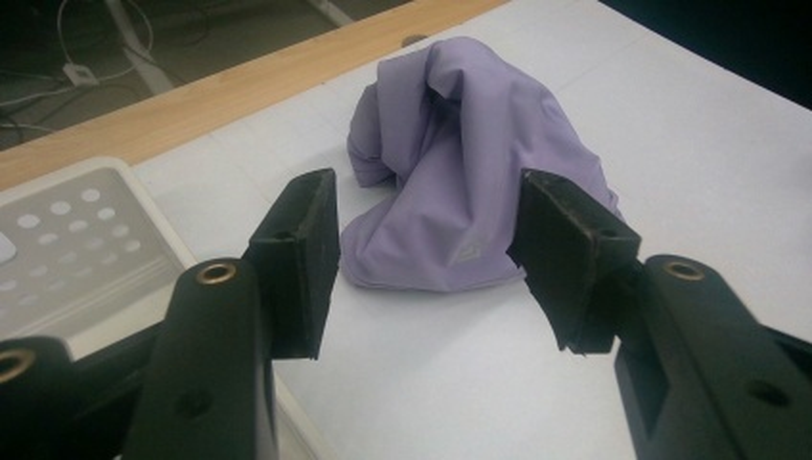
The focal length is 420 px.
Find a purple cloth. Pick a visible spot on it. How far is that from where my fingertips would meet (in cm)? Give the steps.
Where the fingertips would meet: pixel (424, 212), depth ≈ 10.8 cm
Purple cloth: pixel (481, 133), depth ≈ 22.4 cm
Forward = object depth − fingertip depth = 22.4 − 10.8 = 11.6 cm
Right of the fingertips ≈ 3.6 cm
Down from the fingertips ≈ -4.8 cm
Total distance = √(forward² + right² + down²) = √(11.6² + 3.6² + (-4.8)²) = 13.1 cm
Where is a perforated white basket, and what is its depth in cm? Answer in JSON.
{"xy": [94, 253], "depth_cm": 25.0}
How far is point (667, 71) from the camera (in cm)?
47.6
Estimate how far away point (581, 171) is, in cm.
25.4
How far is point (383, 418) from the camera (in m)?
0.24
